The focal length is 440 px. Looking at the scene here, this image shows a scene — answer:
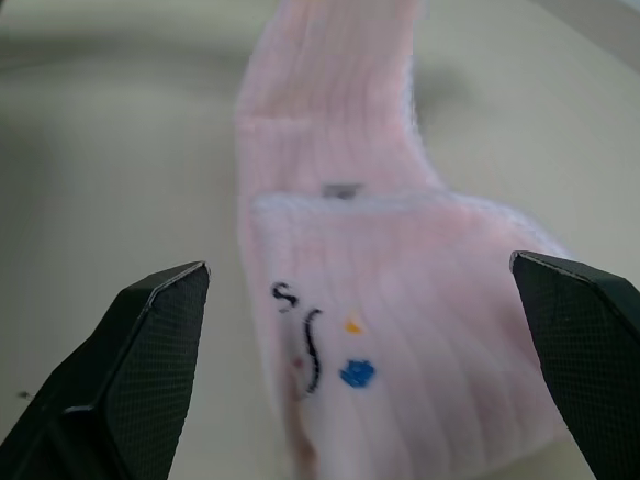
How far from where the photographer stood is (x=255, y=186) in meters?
0.227

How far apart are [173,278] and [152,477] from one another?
0.034 meters

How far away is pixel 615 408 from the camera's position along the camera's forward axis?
67 mm

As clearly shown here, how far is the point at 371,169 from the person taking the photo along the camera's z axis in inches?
9.46

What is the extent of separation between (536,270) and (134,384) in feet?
0.263

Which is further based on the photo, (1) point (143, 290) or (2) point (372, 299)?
(2) point (372, 299)

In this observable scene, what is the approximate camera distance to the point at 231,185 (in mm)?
228

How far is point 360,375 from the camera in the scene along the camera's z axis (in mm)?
136

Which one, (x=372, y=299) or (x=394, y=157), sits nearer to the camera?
(x=372, y=299)

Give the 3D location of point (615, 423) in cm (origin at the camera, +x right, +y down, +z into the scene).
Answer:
(4.7, 2.9, 6.7)

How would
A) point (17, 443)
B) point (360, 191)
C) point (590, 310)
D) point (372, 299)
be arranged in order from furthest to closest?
point (360, 191)
point (372, 299)
point (590, 310)
point (17, 443)

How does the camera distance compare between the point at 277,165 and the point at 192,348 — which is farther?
the point at 277,165

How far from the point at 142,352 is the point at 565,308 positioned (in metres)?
0.075

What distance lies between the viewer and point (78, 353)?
62 millimetres

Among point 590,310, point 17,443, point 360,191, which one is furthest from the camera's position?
point 360,191

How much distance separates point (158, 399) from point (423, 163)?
21.4cm

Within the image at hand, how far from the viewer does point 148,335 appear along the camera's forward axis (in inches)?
2.69

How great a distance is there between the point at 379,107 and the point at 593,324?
0.217 m

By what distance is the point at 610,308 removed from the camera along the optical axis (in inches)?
2.70

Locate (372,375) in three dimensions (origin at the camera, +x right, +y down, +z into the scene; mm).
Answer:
(17, 43, 136)

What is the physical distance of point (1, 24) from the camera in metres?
0.335

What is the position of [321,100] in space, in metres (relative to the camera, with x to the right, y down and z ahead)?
(0.001, -0.083, 0.260)
